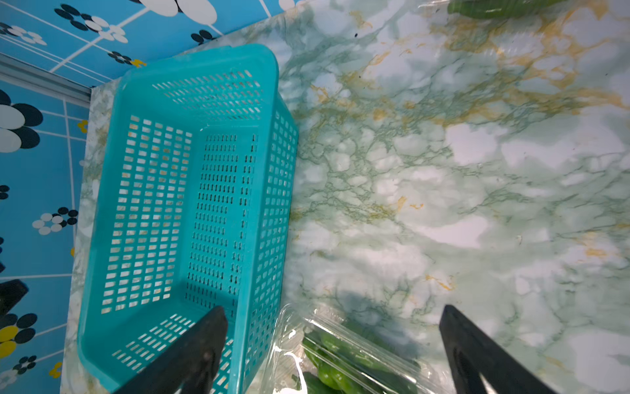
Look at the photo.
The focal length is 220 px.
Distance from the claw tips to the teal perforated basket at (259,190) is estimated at 132 millimetres.
